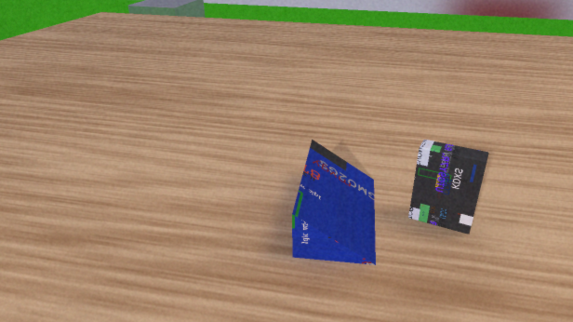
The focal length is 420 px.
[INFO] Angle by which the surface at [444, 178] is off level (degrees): 90
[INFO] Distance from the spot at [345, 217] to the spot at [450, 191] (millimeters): 63
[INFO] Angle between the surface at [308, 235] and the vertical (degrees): 0
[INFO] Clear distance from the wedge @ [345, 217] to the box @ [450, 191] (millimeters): 21
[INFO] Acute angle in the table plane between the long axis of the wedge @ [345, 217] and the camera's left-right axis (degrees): 80
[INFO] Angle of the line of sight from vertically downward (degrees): 61
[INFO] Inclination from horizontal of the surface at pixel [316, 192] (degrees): 33
